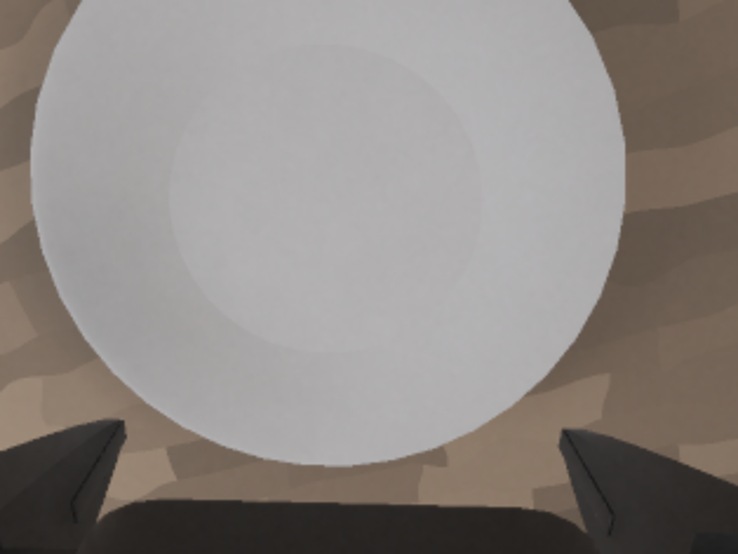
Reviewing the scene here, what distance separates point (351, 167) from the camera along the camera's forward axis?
0.831 feet

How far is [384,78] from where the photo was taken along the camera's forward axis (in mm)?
241

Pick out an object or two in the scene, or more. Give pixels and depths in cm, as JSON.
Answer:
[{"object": "plate", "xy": [327, 170], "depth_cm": 25.3}]

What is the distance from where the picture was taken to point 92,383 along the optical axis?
0.29 m

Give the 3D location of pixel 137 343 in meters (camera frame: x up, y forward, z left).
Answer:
(-0.031, 0.264, 0.106)

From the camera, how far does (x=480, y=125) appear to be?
247 millimetres

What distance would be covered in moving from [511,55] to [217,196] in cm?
13.0

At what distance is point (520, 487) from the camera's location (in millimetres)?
316

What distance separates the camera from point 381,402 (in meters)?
0.28

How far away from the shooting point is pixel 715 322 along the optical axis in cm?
28.5

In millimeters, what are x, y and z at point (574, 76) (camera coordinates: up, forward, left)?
(72, 226, -74)

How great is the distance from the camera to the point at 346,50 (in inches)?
9.35
